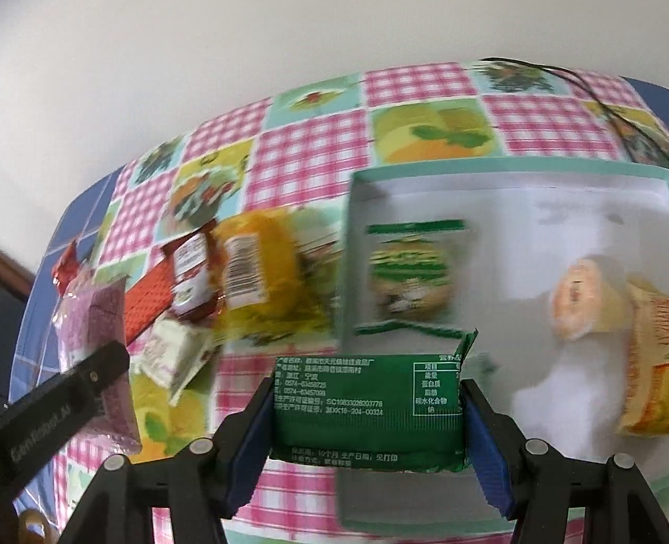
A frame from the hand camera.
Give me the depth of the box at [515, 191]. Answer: 21.0cm
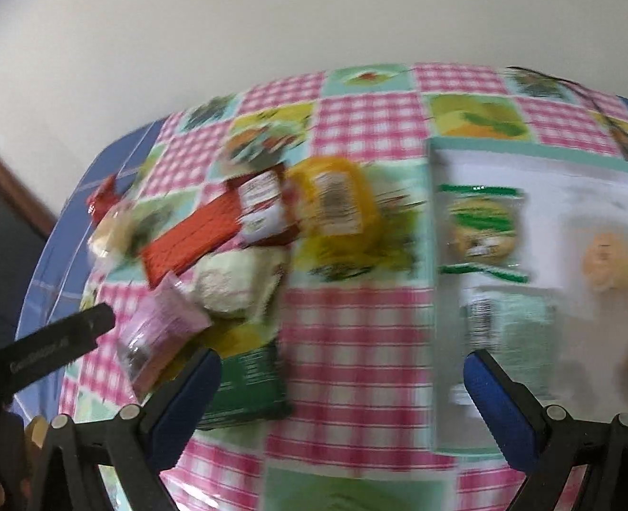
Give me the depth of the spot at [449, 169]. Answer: 22.6cm
